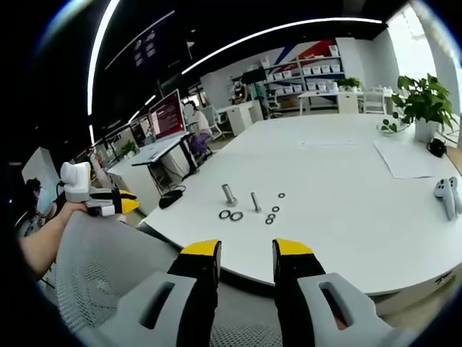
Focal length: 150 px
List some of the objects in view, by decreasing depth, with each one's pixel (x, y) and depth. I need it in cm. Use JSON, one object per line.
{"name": "white storage bin", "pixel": [317, 69], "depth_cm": 381.4}
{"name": "computer monitor", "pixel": [165, 118], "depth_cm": 78.4}
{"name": "black computer mouse", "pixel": [169, 198], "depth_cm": 54.7}
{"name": "silver metal bolt", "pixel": [232, 201], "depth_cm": 43.5}

